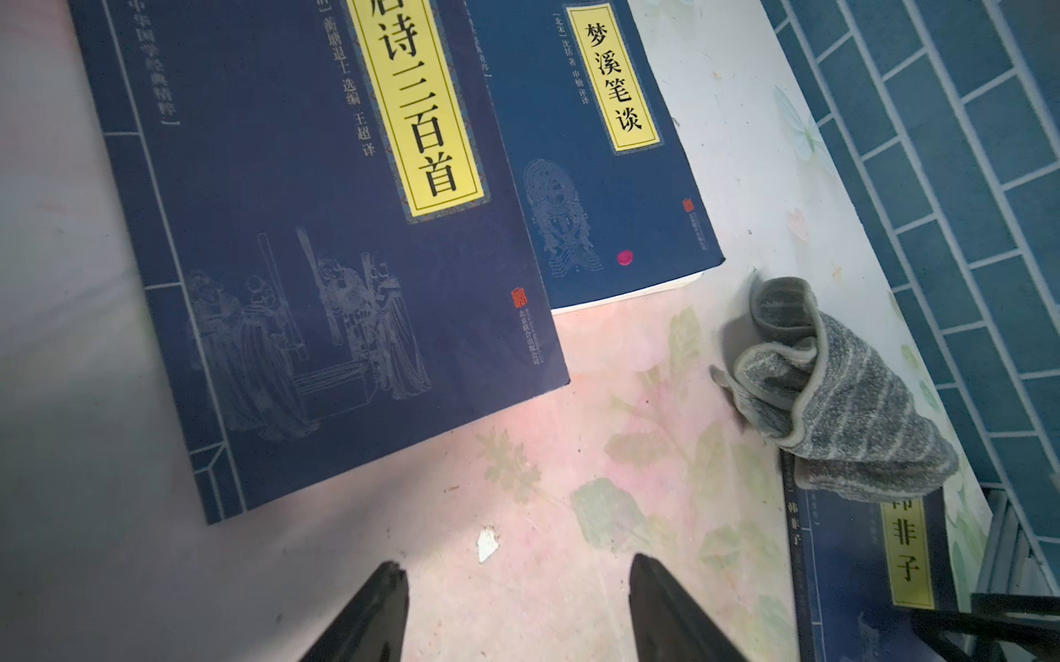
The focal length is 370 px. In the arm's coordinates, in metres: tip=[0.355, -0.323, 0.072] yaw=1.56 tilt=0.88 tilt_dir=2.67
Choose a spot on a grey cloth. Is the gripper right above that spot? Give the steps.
Grey cloth: pixel (833, 389)
Where the gripper would land: (450, 534)
Gap right in the image ≈ 0.213 m
Gap up in the image ≈ 0.063 m
Image right, in the arm's axes = (cos(yaw), sin(yaw)) = (cos(1.56), sin(1.56)) = (0.011, 1.000)
Image up, in the arm's axes = (-sin(yaw), cos(yaw)) = (-1.000, 0.011)
Move = gap right · image right + gap up · image up = 0.213 · (0.011, 1.000) + 0.063 · (-1.000, 0.011) = (-0.061, 0.214) m
Goal = tip + move = (0.355, -0.323) + (-0.061, 0.214) = (0.294, -0.109) m
Distance to move = √((-0.061)² + 0.214²) = 0.223 m
Lined up (within 0.02 m)? 0.223 ≥ 0.02, so no
